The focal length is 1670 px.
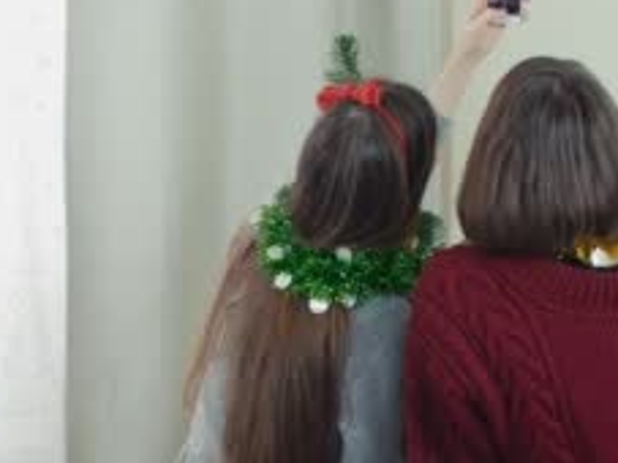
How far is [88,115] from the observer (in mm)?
3007

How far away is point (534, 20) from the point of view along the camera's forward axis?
2980 mm

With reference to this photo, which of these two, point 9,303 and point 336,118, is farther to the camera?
point 9,303

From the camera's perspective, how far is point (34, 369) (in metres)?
2.94

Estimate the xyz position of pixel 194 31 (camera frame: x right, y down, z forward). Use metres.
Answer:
(-0.21, -0.37, 3.10)

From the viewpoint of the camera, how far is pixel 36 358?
294cm

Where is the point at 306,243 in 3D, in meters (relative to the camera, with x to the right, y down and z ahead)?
(0.00, 0.01, 1.95)

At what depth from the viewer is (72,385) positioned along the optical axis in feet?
10.0

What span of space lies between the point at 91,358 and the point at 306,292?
3.90 feet

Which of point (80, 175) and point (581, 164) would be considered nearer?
point (581, 164)

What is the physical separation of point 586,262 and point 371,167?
11.3 inches

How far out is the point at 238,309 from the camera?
6.51ft

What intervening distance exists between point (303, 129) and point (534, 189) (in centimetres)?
125

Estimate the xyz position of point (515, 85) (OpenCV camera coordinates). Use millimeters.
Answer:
(241, -169, 1964)

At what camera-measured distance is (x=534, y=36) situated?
9.79 feet

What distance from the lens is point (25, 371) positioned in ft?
9.62

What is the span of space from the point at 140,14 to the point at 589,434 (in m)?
1.43

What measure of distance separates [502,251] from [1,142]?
3.98 ft

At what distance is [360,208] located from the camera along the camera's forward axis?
1929 millimetres

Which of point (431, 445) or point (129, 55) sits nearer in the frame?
point (431, 445)

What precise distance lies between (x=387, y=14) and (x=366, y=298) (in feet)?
4.42
